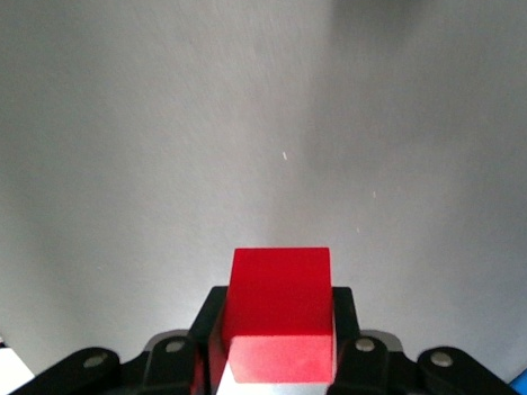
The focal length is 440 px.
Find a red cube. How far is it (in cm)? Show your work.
Pixel: (278, 315)
Edge pixels: (279, 248), (279, 383)
Span in the image = 383 - 248 = 135 px
True span ≈ 4.5 cm
Depth = focal length · true span / span in the image = 440 · 4.5 / 135 = 14.7 cm
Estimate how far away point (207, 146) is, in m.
0.286
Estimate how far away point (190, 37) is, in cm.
23.2
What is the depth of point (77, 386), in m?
0.101
